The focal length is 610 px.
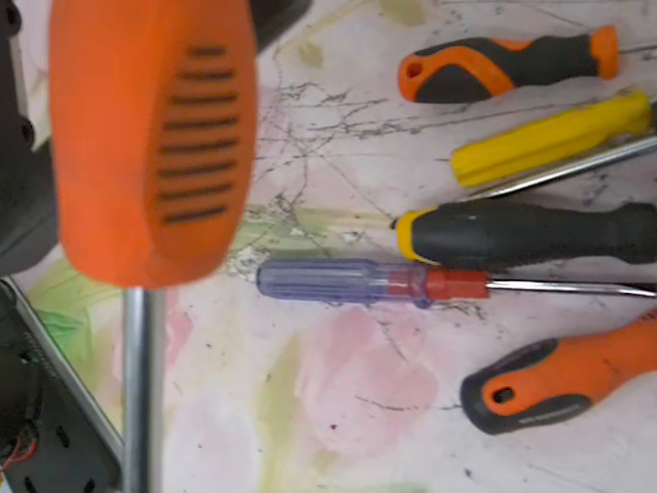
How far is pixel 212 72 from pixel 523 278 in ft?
0.811

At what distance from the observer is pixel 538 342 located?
0.271 m

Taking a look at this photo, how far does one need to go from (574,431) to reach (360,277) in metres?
0.093

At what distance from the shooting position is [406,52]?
0.327m

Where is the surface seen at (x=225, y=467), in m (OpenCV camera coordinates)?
(-0.055, 0.107, 0.324)

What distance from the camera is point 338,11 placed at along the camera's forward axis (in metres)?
0.345

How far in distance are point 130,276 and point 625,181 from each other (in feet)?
0.853

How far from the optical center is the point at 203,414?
13.17 inches

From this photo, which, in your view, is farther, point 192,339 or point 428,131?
point 192,339

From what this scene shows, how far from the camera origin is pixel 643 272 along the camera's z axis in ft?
0.915

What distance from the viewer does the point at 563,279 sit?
28.9 cm

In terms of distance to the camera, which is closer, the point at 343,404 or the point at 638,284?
the point at 638,284

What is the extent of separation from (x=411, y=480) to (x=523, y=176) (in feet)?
0.421

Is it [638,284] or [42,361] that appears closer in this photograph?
[638,284]

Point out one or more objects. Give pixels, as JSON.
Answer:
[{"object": "orange-handled screwdriver", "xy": [151, 52]}, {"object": "clear violet-handled screwdriver", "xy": [348, 278]}]

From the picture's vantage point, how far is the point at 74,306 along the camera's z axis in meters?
0.384

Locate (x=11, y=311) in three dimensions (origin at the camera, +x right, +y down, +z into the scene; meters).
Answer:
(-0.224, 0.045, 0.398)

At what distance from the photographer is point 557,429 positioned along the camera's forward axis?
0.279 meters
